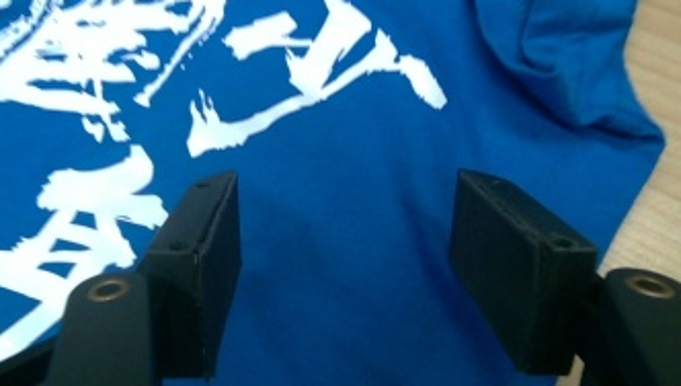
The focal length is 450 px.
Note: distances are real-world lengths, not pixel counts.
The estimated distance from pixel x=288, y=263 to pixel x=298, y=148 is 3.2 cm.
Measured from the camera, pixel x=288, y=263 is 11.3 cm away.
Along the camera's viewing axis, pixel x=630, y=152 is 12.7 cm out.
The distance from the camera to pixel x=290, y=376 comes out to 10.3 cm.
